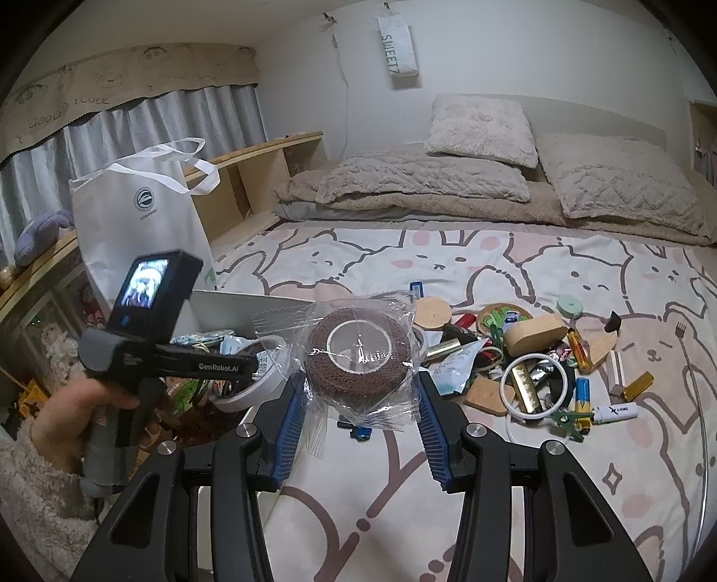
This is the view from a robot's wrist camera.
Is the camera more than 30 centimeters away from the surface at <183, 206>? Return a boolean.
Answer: true
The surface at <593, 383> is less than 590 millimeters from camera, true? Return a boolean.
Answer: true
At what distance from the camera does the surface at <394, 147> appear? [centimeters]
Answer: 98.3 centimeters
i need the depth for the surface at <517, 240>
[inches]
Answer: 22.1 inches
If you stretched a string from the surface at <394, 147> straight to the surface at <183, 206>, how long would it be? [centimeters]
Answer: 84.8 centimeters
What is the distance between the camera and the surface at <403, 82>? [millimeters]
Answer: 869 millimeters
